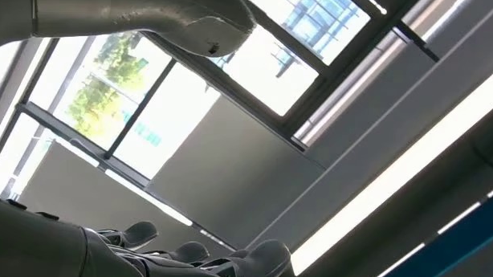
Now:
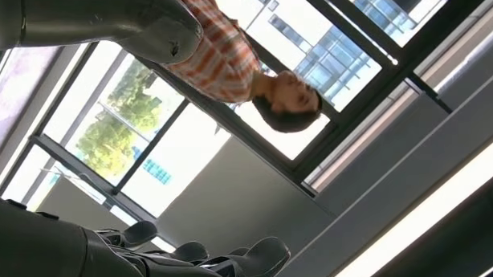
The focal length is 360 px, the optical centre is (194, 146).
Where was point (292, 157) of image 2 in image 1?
[282, 113]
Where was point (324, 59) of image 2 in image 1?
[313, 10]
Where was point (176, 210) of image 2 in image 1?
[168, 173]
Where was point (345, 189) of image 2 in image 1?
[334, 142]
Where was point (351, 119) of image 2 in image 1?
[339, 71]
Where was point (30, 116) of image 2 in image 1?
[14, 84]
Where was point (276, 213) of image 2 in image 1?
[267, 169]
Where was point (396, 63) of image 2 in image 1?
[384, 11]
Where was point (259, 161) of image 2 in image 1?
[249, 118]
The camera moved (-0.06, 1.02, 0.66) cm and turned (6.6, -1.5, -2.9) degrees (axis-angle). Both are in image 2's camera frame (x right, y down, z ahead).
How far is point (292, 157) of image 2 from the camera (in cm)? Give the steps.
Same point in image 1: (282, 113)
Lens distortion: small
Without the rotation = (282, 113) rotated by (-6.6, 1.5, 2.9) degrees = (292, 159)
Shift in y = 159 − 157 = 2 px, too small to triangulate
Depth by eye ≈ 241.9 cm
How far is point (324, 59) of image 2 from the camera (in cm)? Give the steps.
Same point in image 1: (313, 10)
Lens distortion: small
Without the rotation = (313, 10) rotated by (-6.6, 1.5, 2.9) degrees = (325, 61)
Shift in y = 61 − 59 = 2 px, too small to triangulate
Depth by eye ≈ 228.7 cm
